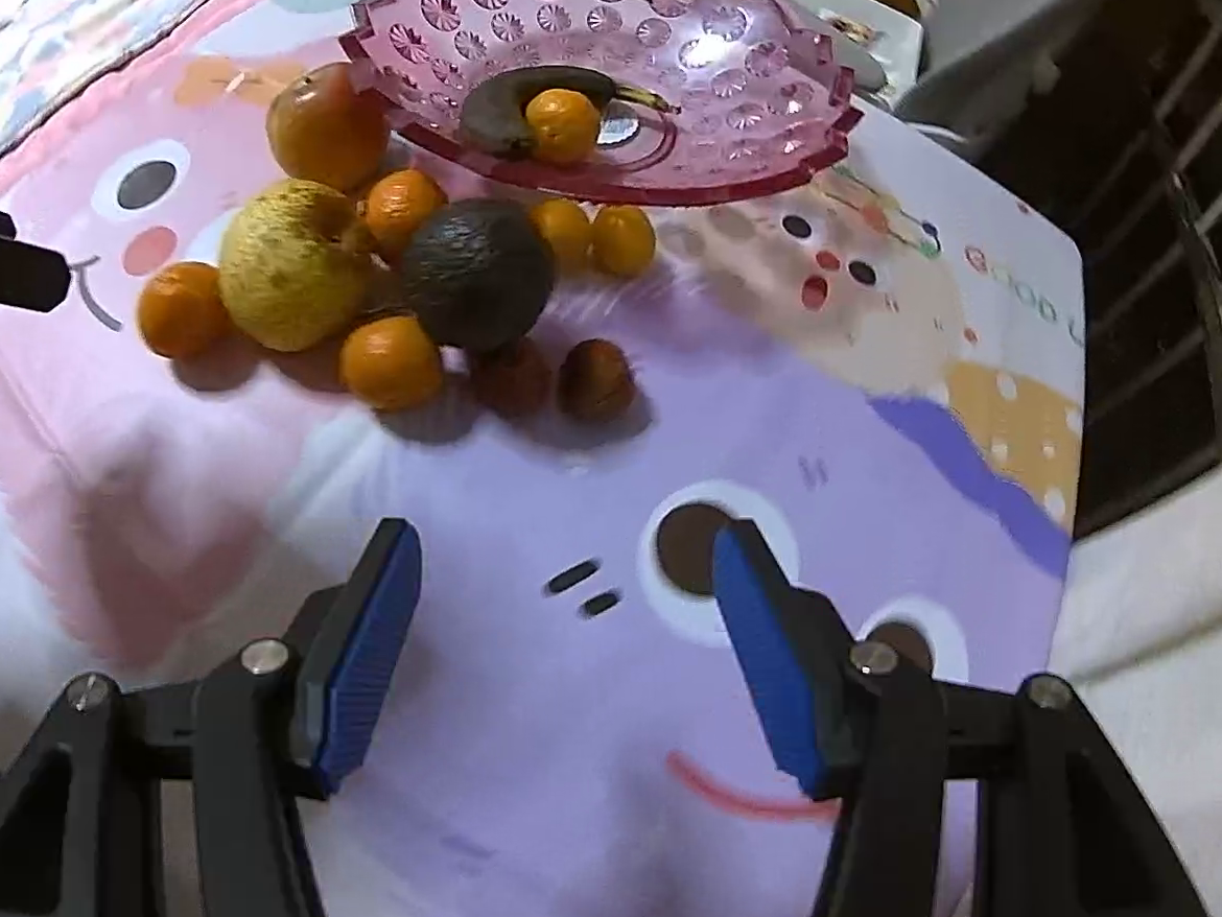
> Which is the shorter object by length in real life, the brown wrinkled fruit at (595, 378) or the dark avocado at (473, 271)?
The brown wrinkled fruit
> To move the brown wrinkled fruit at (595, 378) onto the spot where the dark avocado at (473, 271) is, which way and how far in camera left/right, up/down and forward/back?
Left 42 millimetres, up 36 millimetres and back 40 millimetres
